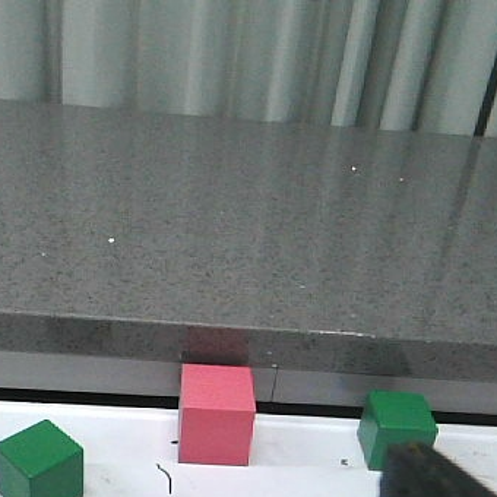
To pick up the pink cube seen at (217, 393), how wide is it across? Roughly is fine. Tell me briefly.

roughly 6 centimeters

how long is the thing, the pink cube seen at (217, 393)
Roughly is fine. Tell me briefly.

Best guess, 8 centimeters.

